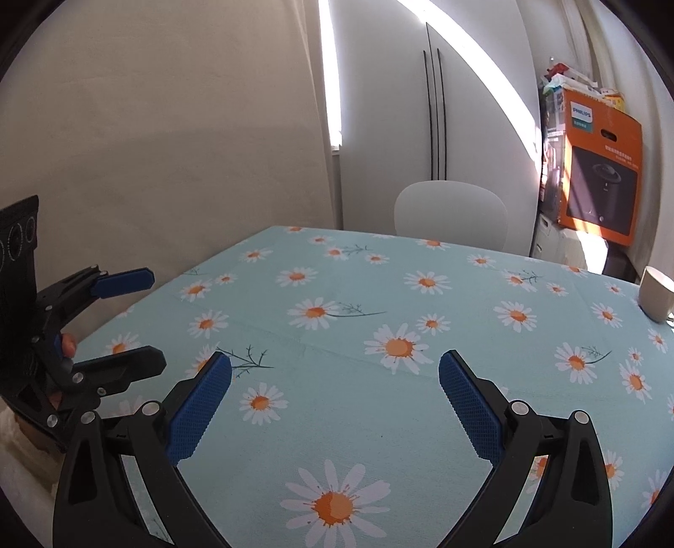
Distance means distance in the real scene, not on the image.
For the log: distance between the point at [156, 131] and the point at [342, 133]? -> Close to 40.5 inches.
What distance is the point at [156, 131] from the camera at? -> The camera is 12.1 inches from the point at [156, 131].
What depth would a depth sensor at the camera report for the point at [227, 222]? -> Estimated at 20.1 inches.
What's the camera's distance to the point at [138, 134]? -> About 11.0 inches.
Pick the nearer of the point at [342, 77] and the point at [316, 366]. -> The point at [316, 366], I think.
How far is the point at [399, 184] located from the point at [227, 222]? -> approx 35.4 inches
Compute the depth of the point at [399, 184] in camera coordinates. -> 45.0 inches or so.
